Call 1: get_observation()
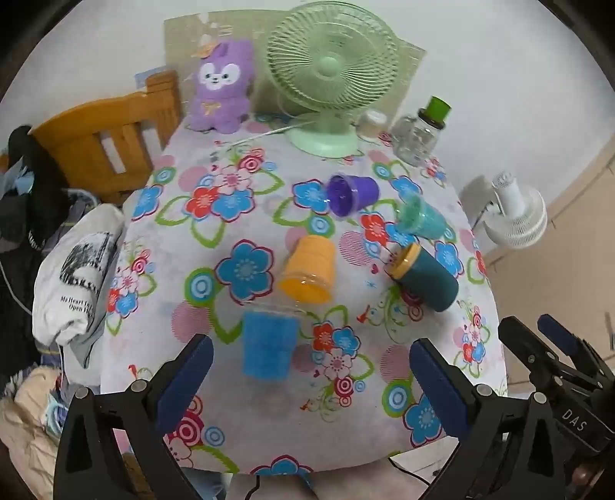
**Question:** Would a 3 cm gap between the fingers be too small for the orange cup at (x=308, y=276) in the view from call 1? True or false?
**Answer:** True.

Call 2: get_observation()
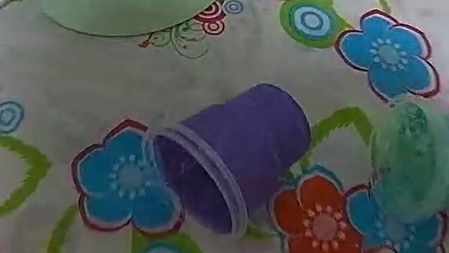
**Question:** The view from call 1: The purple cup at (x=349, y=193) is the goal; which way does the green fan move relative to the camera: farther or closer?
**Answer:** Farther.

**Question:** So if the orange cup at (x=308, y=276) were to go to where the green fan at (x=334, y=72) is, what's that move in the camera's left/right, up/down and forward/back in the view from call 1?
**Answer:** 3.7 cm to the right, 29.4 cm up, 0.5 cm back.

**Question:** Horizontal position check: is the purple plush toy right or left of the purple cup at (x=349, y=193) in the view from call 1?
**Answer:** Left.

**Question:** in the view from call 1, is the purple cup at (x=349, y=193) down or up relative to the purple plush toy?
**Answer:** Down.

